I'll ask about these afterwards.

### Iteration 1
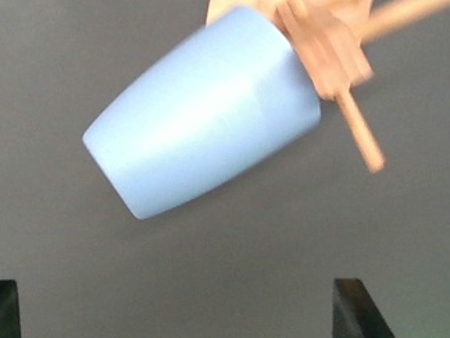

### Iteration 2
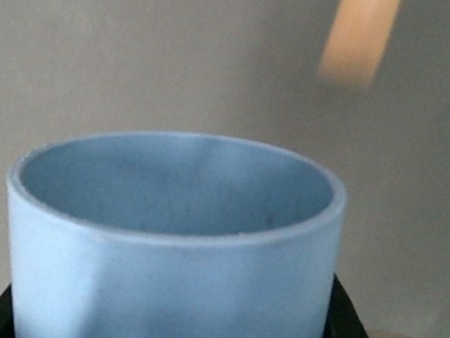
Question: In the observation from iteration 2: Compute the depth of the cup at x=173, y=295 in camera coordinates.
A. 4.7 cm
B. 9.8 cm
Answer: B

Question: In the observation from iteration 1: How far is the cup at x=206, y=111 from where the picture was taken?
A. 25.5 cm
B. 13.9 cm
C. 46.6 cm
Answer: A

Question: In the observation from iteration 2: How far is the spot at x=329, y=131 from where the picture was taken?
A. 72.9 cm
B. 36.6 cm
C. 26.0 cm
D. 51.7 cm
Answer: D

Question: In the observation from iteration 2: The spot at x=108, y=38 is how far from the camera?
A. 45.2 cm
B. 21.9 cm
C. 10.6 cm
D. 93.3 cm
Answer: A

